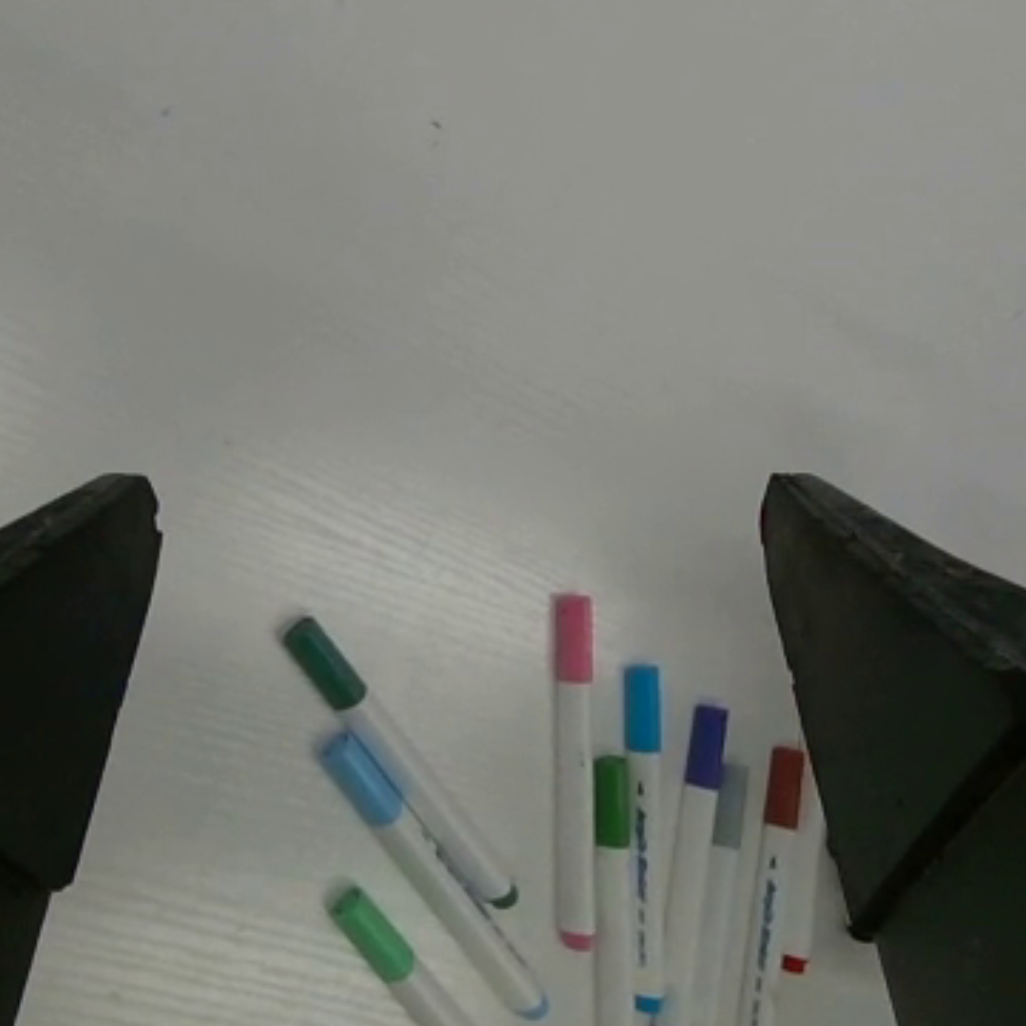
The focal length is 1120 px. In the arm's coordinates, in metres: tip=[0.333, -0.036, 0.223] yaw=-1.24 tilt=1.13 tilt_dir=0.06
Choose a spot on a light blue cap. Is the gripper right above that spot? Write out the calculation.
Light blue cap: pixel (343, 756)
Going straight down, the gripper lands at: (131, 530)
Error right in the picture ≈ 0.067 m
Error up in the picture ≈ -0.070 m
Picture right, in the arm's axes = (cos(yaw), sin(yaw)) = (cos(-1.24), sin(-1.24)) = (0.325, -0.946)
Picture up, in the arm's axes = (-sin(yaw), cos(yaw)) = (0.946, 0.325)
Move = error right · picture right + error up · picture up = 0.067 · (0.325, -0.946) + (-0.070) · (0.946, 0.325) = (-0.044, -0.086) m
Target = tip + move = (0.333, -0.036) + (-0.044, -0.086) = (0.289, -0.122) m
Distance to move = √((-0.044)² + (-0.086)²) = 0.097 m
Lined up (within 0.02 m)? 0.097 ≥ 0.02, so no
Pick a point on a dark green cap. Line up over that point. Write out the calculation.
Dark green cap: pixel (317, 656)
Going straight down, the gripper lands at: (131, 530)
Error right in the picture ≈ 0.058 m
Error up in the picture ≈ -0.039 m
Picture right, in the arm's axes = (cos(yaw), sin(yaw)) = (cos(-1.24), sin(-1.24)) = (0.325, -0.946)
Picture up, in the arm's axes = (-sin(yaw), cos(yaw)) = (0.946, 0.325)
Move = error right · picture right + error up · picture up = 0.058 · (0.325, -0.946) + (-0.039) · (0.946, 0.325) = (-0.018, -0.068) m
Target = tip + move = (0.333, -0.036) + (-0.018, -0.068) = (0.315, -0.104) m
Distance to move = √((-0.018)² + (-0.068)²) = 0.070 m
Lined up before the move (within 0.02 m)? 0.070 ≥ 0.02, so no
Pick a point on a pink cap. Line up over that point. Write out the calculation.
Pink cap: pixel (571, 605)
Going straight down, the gripper lands at: (131, 530)
Error right in the picture ≈ 0.154 m
Error up in the picture ≈ -0.025 m
Picture right, in the arm's axes = (cos(yaw), sin(yaw)) = (cos(-1.24), sin(-1.24)) = (0.325, -0.946)
Picture up, in the arm's axes = (-sin(yaw), cos(yaw)) = (0.946, 0.325)
Move = error right · picture right + error up · picture up = 0.154 · (0.325, -0.946) + (-0.025) · (0.946, 0.325) = (0.026, -0.154) m
Target = tip + move = (0.333, -0.036) + (0.026, -0.154) = (0.359, -0.190) m
Distance to move = √(0.026² + (-0.154)²) = 0.156 m
Lined up before the move (within 0.02 m)? 0.156 ≥ 0.02, so no
